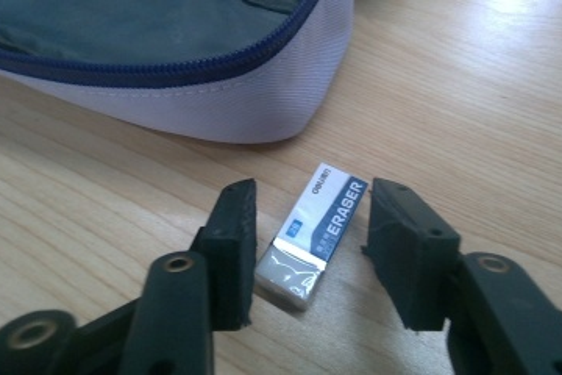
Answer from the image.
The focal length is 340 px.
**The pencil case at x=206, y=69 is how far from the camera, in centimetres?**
about 9.1 centimetres

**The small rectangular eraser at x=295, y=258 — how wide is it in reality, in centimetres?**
about 1.6 centimetres

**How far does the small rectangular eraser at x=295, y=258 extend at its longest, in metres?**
about 0.043 metres

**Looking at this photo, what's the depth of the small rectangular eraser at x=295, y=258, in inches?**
about 3.8 inches

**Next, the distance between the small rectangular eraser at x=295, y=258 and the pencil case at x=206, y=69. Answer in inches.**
about 2.3 inches

